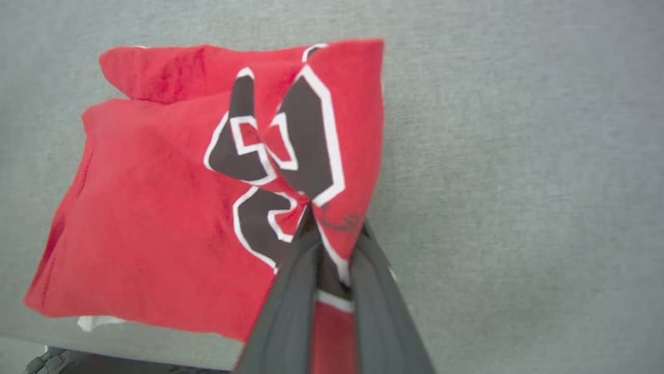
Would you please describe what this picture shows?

A gripper's dark fingers are pinching a bunched red cloth item with dark, white-outlined markings on a plain greyish surface.

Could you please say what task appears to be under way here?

The gripper seems to be folding or picking up a piece of fabric.

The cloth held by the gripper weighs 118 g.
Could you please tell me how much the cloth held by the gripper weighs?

118 g

distance from camera to the surface at x=564, y=238?

About 14cm.

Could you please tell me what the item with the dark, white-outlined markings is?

It is a piece of red fabric that looks like a folded shirt or jersey.

What's the distance to the garment at x=155, y=223 from the camera position?

About 15cm.

